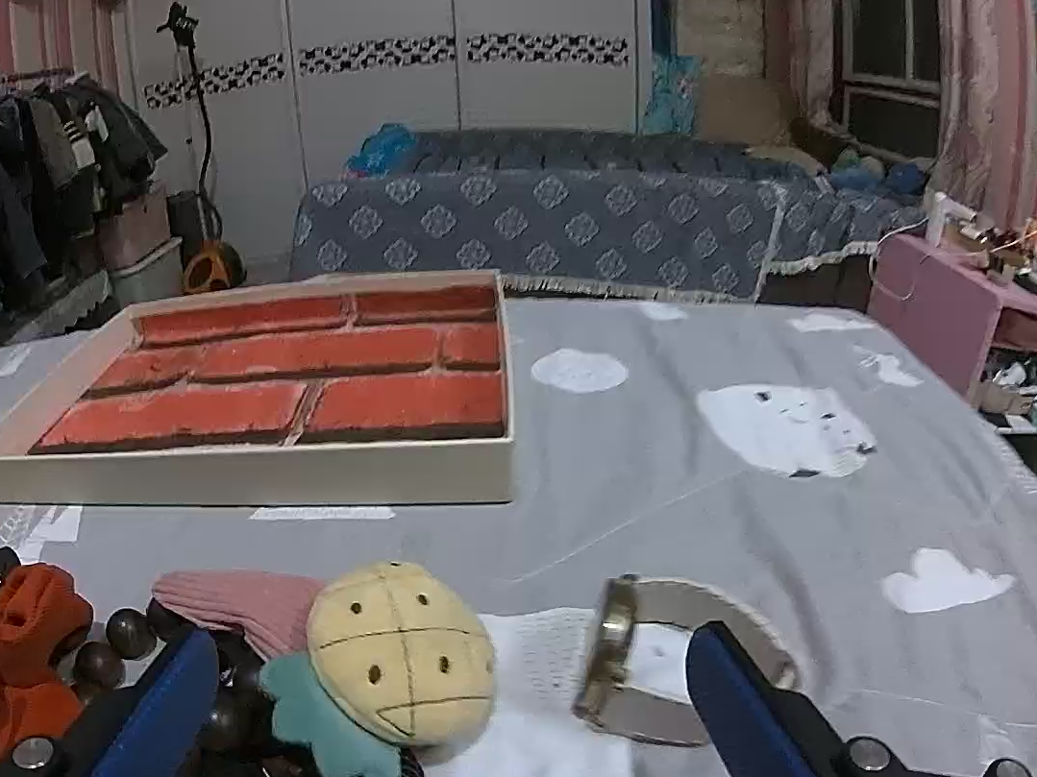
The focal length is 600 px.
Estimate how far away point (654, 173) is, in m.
1.36
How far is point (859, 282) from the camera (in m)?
1.40
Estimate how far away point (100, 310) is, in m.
2.27
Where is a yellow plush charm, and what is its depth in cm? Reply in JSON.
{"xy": [401, 655], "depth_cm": 15.9}
